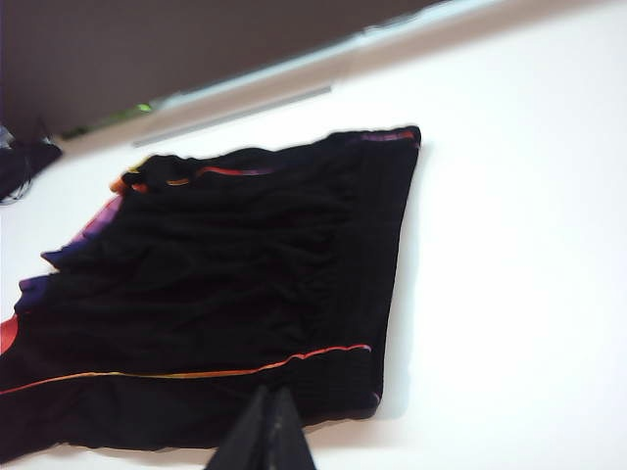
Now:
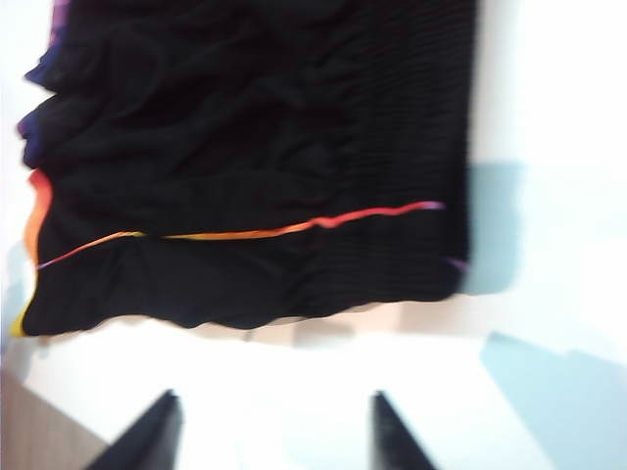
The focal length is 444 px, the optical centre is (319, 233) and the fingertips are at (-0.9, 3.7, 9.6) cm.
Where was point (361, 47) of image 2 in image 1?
[334, 278]
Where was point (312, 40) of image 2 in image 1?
[307, 271]
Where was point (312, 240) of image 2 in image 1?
[284, 372]
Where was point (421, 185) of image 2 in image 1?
[363, 338]
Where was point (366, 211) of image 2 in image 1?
[329, 348]
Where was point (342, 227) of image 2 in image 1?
[311, 359]
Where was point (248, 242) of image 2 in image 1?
[225, 379]
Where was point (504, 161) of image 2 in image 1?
[406, 347]
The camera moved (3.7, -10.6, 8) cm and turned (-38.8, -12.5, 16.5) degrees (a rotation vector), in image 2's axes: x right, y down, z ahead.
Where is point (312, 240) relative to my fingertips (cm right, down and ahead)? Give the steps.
Same point in image 1: (284, 372)
Lens distortion: small
With the camera's turn undone = (284, 372) rotated by (38.8, 12.5, -16.5) degrees = (381, 51)
Parallax in y = 51 - 240 = -189 px
Pixels from centre = 51 - 233 = -182 px
Depth = (focal length * move down - pixels from centre * move ahead) / parallax = (444 * (-10.6) - (-182) * 8) / (-189) = (-4706.4 - (-1456)) / (-189) = -3250.4 / (-189) = 17.2 cm
Right of the camera = (x - centre x) * depth / focal length = (312 - 319) * 17.2 / 444 = -0.3 cm
Down from the camera = (y - centre y) * depth / focal length = (240 - 233) * 17.2 / 444 = 0.3 cm
From the fingertips = (right, down, depth) - fingertips = (-0.3, 0.3, 17.2) - (-0.9, 3.7, 9.6) = (0.6, -3.4, 7.6) cm
Would closing now pinch that exact spot? no
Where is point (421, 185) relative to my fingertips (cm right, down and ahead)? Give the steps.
Same point in image 1: (363, 338)
Lens distortion: small
With the camera's turn undone = (363, 338) rotated by (38.8, 12.5, -16.5) degrees = (460, -15)
Parallax in y = -15 - 185 = -200 px
Pixels from centre = -15 - 233 = -248 px
Depth = (focal length * move down - pixels from centre * move ahead) / parallax = (444 * (-10.6) - (-248) * 8) / (-200) = (-4706.4 - (-1984)) / (-200) = -2722.4 / (-200) = 13.6 cm
Right of the camera = (x - centre x) * depth / focal length = (421 - 319) * 13.6 / 444 = 3.1 cm
Down from the camera = (y - centre y) * depth / focal length = (185 - 233) * 13.6 / 444 = -1.5 cm
From the fingertips = (right, down, depth) - fingertips = (3.1, -1.5, 13.6) - (-0.9, 3.7, 9.6) = (4.0, -5.2, 4.0) cm
Would closing now pinch that exact spot? no
